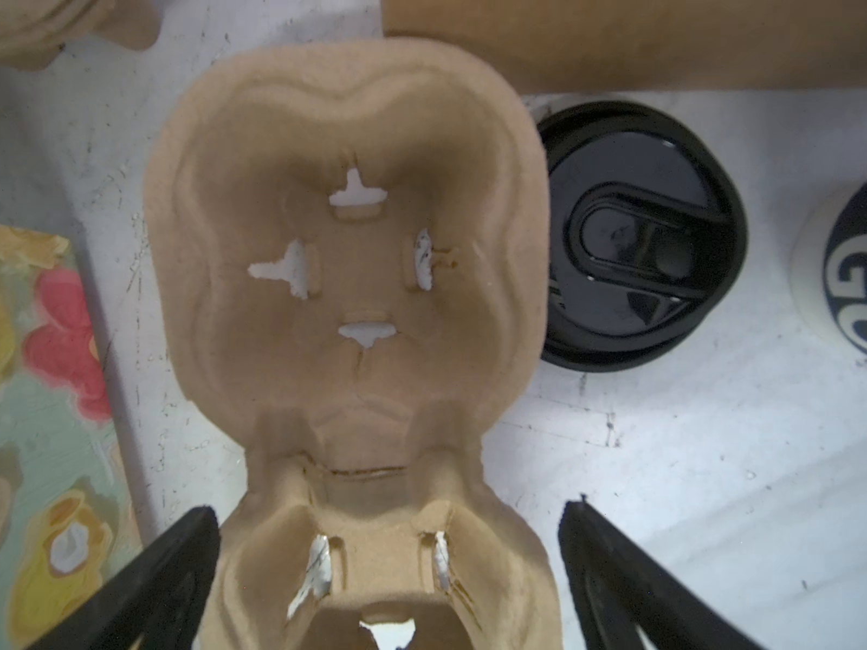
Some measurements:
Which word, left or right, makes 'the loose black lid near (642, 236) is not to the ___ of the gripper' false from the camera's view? right
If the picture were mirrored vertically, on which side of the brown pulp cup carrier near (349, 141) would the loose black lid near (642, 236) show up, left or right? right
